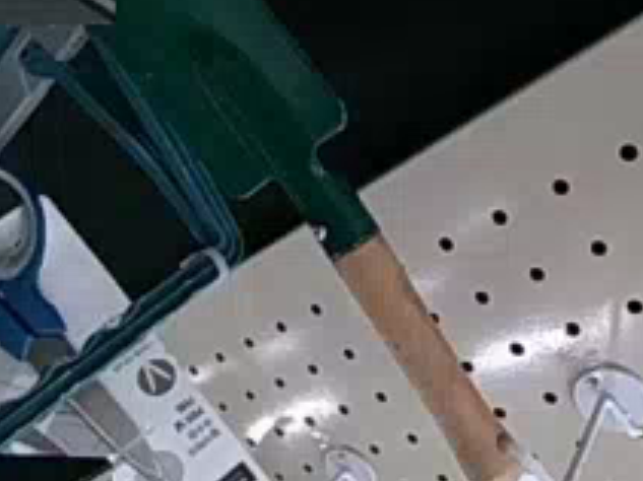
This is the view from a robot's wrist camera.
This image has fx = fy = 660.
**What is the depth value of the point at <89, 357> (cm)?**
23.1 cm.

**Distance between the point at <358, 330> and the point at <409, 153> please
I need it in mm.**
95 mm.

